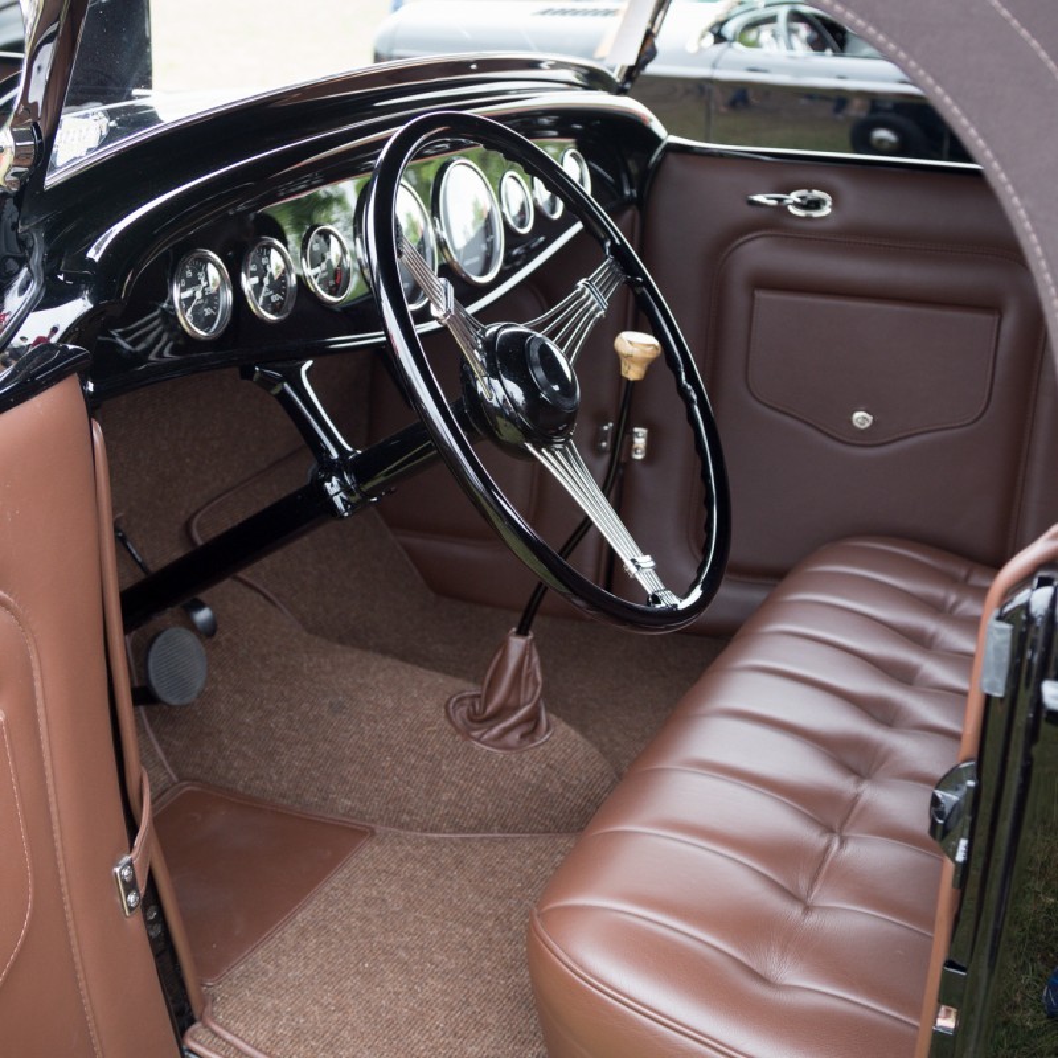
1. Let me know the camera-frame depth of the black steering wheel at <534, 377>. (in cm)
Roughly 140.7 cm.
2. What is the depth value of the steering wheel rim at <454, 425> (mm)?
I'd estimate 1349 mm.
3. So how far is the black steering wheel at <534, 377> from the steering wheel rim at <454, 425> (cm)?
It's about 8.9 cm.
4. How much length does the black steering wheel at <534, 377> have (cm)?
Somewhere around 41.2 cm.
